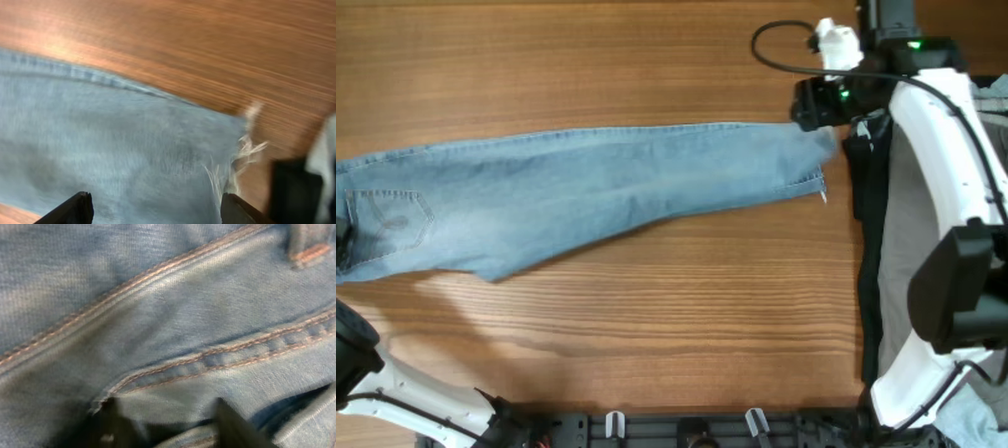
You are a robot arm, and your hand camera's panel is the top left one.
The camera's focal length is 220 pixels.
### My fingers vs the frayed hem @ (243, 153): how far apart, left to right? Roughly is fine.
Right: 9 cm.

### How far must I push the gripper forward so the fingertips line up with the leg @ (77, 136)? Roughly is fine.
Approx. 15 cm.

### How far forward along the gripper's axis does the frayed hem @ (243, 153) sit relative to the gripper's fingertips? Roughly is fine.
Approx. 12 cm.

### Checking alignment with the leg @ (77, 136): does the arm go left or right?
Left.

